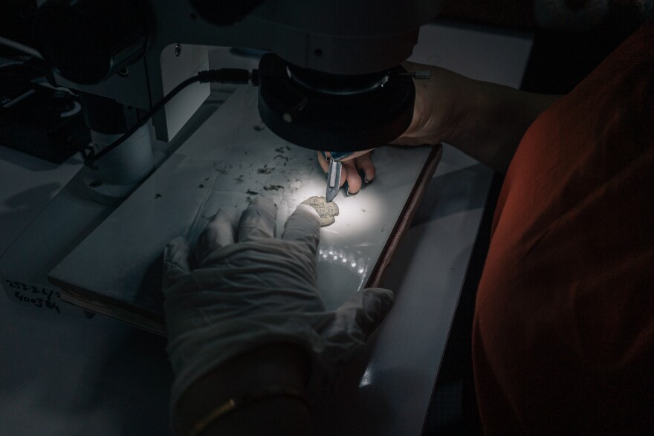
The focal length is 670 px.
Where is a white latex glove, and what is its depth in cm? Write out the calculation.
Position in the image: (256, 295)
Endpoints: (163, 289), (392, 298)
Span in pixels = √((392 − 163)² + (298 − 289)²) = 229 px
True span ≈ 16.5 cm
Distance = focal length × true span / span in pixels = 670 × 16.5 / 229 = 48.3 cm
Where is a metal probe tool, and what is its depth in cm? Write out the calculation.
Position in the image: (334, 173)
Endpoints: (328, 202), (337, 152)
Span in pixels = √((337 − 328)² + (202 − 152)²) = 51 px
True span ≈ 4.2 cm
Distance = focal length × true span / span in pixels = 670 × 4.2 / 51 = 55.2 cm
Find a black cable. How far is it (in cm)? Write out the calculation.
Position in the image: (201, 79)
Endpoints: (82, 154), (256, 70)
Span in pixels = √((256 − 82)² + (154 − 70)²) = 193 px
True span ≈ 13.4 cm
Distance = focal length × true span / span in pixels = 670 × 13.4 / 193 = 46.5 cm
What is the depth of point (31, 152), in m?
0.67
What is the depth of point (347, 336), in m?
0.47
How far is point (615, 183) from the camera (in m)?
0.48
